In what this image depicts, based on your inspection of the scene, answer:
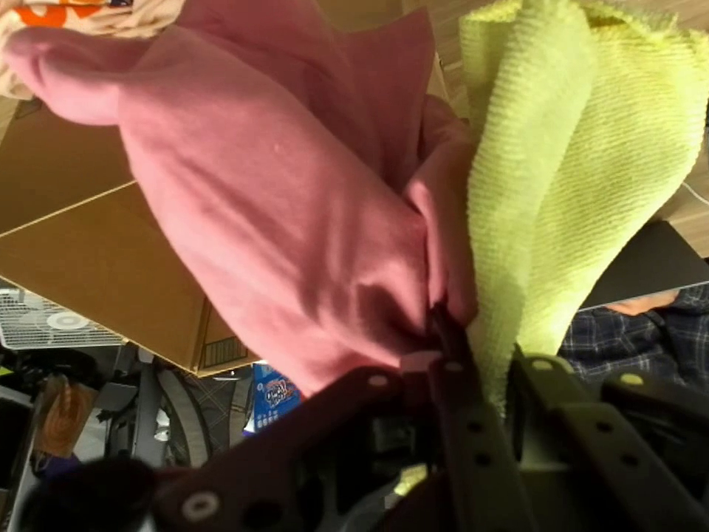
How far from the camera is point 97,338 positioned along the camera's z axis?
96.53 inches

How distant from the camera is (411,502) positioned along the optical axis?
88mm

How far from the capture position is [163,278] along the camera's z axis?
769 mm

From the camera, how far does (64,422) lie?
109.06 inches

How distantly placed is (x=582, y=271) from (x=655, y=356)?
124.4 cm

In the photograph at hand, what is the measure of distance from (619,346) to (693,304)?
0.699 ft

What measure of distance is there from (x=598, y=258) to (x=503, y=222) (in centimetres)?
3.8

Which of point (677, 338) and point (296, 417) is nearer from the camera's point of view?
point (296, 417)

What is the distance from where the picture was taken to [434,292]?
0.149 metres

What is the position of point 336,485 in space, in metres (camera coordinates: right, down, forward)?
(-0.004, 0.046, 0.113)

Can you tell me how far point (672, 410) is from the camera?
0.109 meters

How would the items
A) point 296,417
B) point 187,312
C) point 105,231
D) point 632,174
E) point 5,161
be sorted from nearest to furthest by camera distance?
point 296,417 → point 632,174 → point 5,161 → point 105,231 → point 187,312

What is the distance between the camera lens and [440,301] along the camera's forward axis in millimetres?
150

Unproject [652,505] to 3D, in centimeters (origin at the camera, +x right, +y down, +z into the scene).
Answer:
(4.2, 3.4, 7.5)

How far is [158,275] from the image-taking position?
0.761 metres

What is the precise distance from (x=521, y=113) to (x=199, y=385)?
171.5 cm

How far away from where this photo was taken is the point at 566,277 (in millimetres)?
147

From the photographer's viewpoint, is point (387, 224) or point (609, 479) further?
point (387, 224)

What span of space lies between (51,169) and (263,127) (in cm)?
46.1

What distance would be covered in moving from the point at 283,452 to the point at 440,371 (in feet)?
0.142

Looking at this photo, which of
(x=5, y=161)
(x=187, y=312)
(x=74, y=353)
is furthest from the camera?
(x=74, y=353)

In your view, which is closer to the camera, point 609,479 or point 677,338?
point 609,479

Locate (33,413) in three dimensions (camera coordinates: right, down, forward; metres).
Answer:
(-1.629, 0.749, 2.793)
